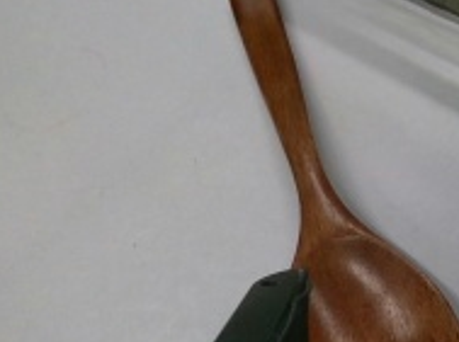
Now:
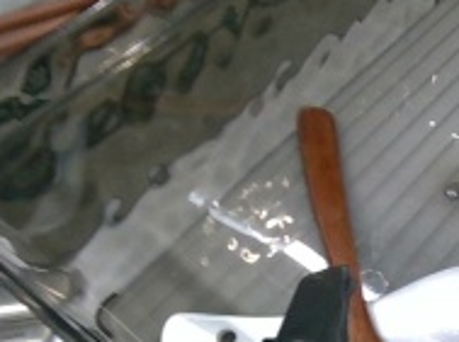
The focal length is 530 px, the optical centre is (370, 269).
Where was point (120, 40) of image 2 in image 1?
out of view
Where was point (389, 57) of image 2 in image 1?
out of view
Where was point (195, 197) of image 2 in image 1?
out of view
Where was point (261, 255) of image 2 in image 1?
out of view
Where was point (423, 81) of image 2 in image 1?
out of view
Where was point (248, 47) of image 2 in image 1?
out of view
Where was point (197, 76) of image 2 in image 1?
out of view
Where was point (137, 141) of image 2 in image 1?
out of view
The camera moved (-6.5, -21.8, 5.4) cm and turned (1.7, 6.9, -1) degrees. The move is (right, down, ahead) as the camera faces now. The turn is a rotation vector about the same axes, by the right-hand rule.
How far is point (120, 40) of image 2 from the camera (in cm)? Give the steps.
Match in image 1: out of view, so can't triangulate
Depth by eye: about 17.1 cm
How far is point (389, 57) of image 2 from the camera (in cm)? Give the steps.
Match in image 1: out of view, so can't triangulate
Depth by eye: about 25.4 cm
